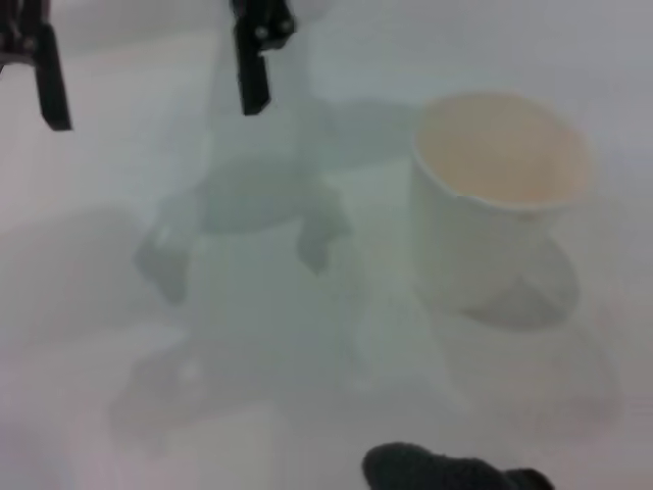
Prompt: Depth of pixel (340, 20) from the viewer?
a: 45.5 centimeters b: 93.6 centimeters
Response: a

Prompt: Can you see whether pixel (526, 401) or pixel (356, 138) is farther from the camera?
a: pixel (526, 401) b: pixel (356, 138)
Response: b

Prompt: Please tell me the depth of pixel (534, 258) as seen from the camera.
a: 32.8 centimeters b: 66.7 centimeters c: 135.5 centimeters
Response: a

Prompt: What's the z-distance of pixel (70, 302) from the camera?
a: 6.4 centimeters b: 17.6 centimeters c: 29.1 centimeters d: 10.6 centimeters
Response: c

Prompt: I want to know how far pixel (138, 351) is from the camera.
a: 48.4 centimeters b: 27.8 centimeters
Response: b

